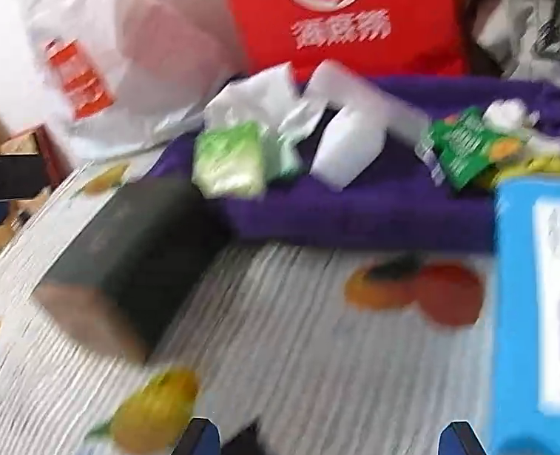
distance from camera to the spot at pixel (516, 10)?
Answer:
35.5 cm
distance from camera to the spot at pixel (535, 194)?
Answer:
20.6 cm
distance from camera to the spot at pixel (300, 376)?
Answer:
23.3 cm
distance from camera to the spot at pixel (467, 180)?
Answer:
25.9 cm
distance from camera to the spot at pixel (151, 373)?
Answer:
26.7 cm
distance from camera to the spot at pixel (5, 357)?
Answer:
32.6 cm
